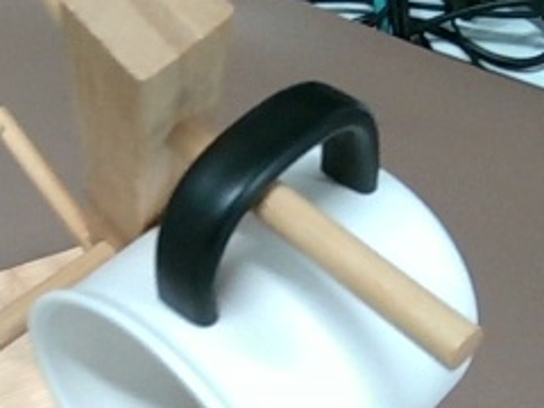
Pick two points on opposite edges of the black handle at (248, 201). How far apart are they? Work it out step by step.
Real size ~ 5.9 cm
Edges: (157, 278), (363, 107)
Apparent size = sqrt((363 - 157)**2 + (278 - 107)**2) = 268 px
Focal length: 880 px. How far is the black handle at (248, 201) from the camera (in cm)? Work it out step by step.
Depth = focal length * real size / apparent size = 880 * 5.9 / 268 = 19.4 cm
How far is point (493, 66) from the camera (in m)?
0.572
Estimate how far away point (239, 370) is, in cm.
19.1
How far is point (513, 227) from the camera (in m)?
0.532
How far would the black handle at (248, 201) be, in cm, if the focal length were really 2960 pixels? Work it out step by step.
Depth = focal length * real size / apparent size = 2960 * 5.9 / 268 = 65.2 cm
